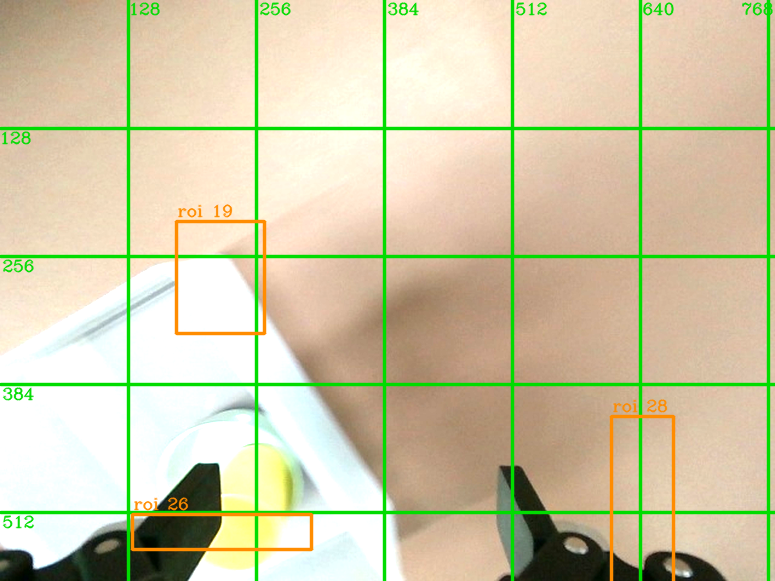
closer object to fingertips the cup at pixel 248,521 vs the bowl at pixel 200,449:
cup
